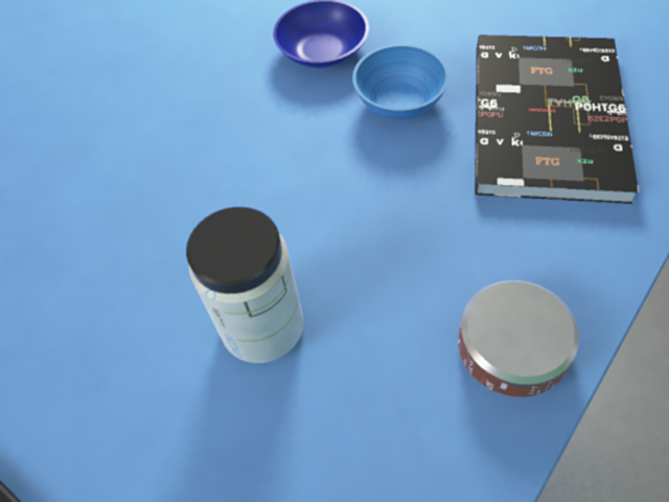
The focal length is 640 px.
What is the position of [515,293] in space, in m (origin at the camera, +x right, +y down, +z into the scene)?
(0.138, 0.032, 0.489)

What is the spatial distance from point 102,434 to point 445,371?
0.871ft

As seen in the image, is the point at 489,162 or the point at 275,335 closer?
the point at 275,335

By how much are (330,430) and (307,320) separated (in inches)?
3.68

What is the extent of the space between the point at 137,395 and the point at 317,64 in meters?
0.369

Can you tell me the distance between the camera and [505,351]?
464 mm

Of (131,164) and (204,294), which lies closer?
(204,294)

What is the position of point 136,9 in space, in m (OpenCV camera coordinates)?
(-0.237, -0.288, 0.770)

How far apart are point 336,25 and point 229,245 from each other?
0.390 meters

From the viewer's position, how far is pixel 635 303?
51.6 cm

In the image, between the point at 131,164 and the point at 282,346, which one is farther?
the point at 131,164

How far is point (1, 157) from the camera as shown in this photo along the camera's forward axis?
65.3 cm

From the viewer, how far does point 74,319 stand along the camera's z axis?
544 millimetres

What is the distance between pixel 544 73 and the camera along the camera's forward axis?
0.640m

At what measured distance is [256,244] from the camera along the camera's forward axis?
421 millimetres

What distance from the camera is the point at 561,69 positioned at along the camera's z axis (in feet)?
2.105

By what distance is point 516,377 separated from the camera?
45.4 cm
